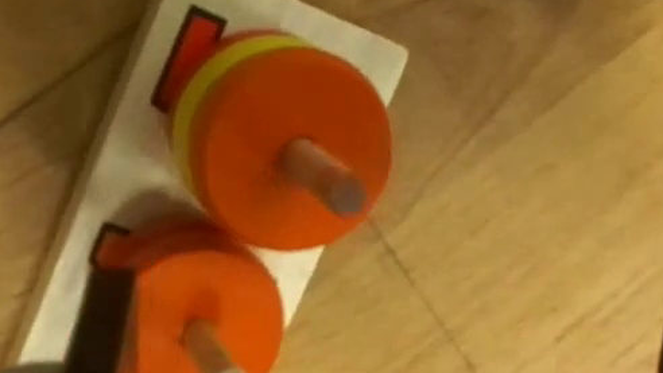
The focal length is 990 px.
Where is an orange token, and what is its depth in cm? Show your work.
Position in the image: (290, 105)
Endpoints: (190, 169), (390, 129)
Size in pixels = sqrt((390 - 190)**2 + (169 - 129)**2) = 204 px
True size ~ 3.6 cm
Depth = focal length * true size / size in pixels = 990 * 3.6 / 204 = 17.5 cm
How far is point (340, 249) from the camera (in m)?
0.229
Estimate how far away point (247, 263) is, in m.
0.188
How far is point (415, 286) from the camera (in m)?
0.237
